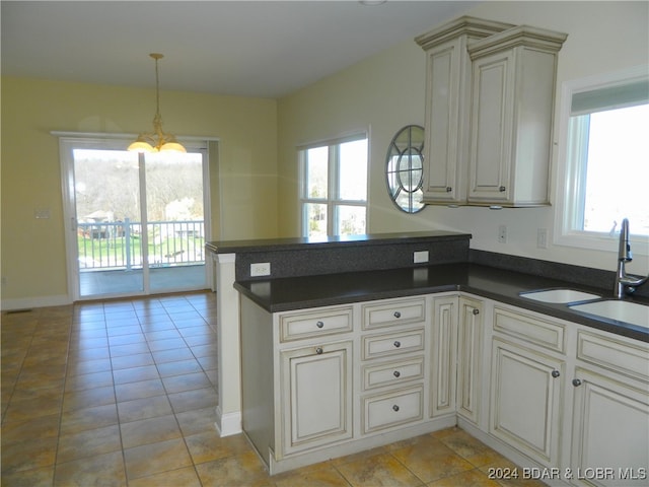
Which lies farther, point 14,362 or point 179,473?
point 14,362

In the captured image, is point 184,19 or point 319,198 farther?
point 319,198

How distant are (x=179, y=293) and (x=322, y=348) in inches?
182

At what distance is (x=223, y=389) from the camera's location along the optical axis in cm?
281

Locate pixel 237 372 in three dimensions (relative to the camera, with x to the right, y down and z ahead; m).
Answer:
(-0.51, 0.76, 2.83)

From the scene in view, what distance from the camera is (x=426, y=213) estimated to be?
156 inches

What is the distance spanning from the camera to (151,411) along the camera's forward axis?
3139mm

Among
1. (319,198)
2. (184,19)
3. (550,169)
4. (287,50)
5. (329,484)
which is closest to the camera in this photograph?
(329,484)

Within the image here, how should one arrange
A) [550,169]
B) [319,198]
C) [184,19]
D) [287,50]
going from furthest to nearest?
[319,198]
[287,50]
[184,19]
[550,169]

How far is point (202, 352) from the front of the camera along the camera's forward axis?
4.22 m

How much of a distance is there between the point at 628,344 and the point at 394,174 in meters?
2.67

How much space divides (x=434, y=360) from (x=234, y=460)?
1230 millimetres

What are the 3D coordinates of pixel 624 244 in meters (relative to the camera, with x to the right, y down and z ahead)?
(1.48, 0.00, 2.36)

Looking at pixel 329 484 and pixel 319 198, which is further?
pixel 319 198

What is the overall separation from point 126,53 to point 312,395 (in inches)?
148

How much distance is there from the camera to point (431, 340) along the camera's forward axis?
2.71 m

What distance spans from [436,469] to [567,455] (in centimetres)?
64

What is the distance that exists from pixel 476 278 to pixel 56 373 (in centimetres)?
323

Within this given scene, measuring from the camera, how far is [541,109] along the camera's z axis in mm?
2752

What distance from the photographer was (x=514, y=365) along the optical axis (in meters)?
2.41

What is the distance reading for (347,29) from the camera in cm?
385

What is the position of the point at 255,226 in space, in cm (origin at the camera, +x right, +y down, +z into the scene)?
(-99, -24, 685)

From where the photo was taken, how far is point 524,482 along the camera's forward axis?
235 centimetres
